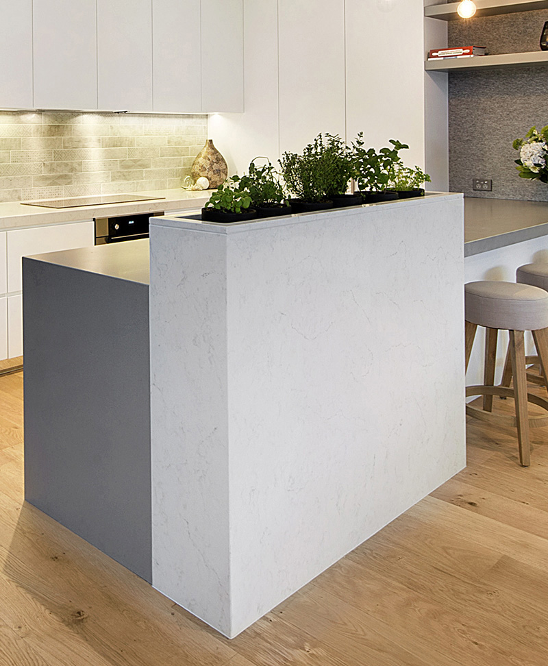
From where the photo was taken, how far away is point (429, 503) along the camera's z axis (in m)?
2.49

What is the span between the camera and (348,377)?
2082mm

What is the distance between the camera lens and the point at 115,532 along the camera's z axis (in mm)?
2137

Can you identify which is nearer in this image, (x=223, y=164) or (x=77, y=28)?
(x=77, y=28)

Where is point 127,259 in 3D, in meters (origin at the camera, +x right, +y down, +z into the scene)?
(-0.49, -0.25, 2.35)

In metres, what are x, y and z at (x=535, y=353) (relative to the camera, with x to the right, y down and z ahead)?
(1.48, 0.11, 3.95)

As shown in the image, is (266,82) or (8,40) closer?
(8,40)

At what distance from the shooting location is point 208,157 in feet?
17.6

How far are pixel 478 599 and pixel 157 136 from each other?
4296 millimetres

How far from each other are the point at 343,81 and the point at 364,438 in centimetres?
318

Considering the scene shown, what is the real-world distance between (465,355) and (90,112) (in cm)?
320

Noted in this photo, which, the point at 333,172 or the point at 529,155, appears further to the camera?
the point at 529,155

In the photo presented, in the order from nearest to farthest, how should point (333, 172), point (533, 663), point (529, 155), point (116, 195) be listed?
point (533, 663), point (333, 172), point (529, 155), point (116, 195)

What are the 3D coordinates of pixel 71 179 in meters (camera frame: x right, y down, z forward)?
(-1.40, -1.06, 4.83)

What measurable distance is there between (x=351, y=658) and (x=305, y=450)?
1.76 feet

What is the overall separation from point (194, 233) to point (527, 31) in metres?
3.28

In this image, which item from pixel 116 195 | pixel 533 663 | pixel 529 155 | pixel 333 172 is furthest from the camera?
pixel 116 195

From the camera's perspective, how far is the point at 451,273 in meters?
2.51

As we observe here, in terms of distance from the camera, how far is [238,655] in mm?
1735

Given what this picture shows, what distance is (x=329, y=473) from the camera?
2.05 meters

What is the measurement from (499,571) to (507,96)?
123 inches

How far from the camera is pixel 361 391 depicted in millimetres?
2145

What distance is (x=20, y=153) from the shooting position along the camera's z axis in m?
4.50
